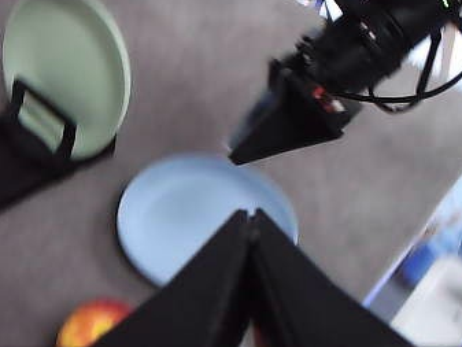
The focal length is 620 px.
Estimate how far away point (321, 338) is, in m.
0.08
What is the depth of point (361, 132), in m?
0.89
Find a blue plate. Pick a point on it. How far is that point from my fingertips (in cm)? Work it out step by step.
Where the fingertips would meet: at (253, 253), depth ≈ 12.3 cm
Blue plate: at (191, 218), depth ≈ 69.9 cm
Ahead = object depth − fingertip depth = 69.9 − 12.3 = 57.6 cm
Right of the fingertips ≈ -6.6 cm
Down from the fingertips ≈ 10.0 cm
Distance = √(ahead² + right² + down²) = √(57.6² + (-6.6)² + 10.0²) = 58.8 cm
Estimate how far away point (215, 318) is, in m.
0.09
